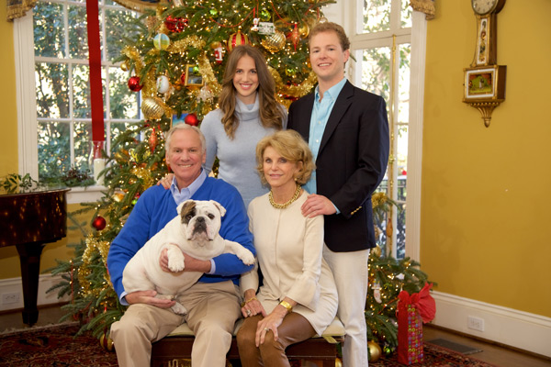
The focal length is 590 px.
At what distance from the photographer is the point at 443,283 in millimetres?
4613

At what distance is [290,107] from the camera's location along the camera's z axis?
2.93m

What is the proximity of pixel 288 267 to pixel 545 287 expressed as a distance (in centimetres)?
227

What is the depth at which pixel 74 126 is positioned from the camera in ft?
18.6

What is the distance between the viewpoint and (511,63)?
4102mm

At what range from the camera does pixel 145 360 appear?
2354 mm

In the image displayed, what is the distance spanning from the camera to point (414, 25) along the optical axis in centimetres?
471

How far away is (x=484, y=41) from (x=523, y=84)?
42 cm

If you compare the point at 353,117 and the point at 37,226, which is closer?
the point at 353,117

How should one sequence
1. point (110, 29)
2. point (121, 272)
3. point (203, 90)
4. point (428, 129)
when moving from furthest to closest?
point (110, 29)
point (428, 129)
point (203, 90)
point (121, 272)

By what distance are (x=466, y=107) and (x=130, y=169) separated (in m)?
2.46

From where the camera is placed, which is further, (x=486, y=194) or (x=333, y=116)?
(x=486, y=194)

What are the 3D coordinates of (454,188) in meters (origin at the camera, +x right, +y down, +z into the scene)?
(1.35, 0.04, 4.50)

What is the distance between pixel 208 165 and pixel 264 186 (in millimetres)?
340

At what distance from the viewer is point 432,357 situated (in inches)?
154

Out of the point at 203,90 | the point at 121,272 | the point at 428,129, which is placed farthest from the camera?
the point at 428,129

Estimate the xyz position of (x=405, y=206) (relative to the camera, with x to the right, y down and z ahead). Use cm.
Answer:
(108, 19, 494)

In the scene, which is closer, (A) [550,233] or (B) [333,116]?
(B) [333,116]

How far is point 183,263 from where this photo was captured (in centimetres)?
232

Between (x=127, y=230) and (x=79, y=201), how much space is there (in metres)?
3.06

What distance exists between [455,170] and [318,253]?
7.72ft

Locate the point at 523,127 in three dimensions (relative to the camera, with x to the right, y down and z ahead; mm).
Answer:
(1691, -378, 4047)

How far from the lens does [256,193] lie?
9.62 feet
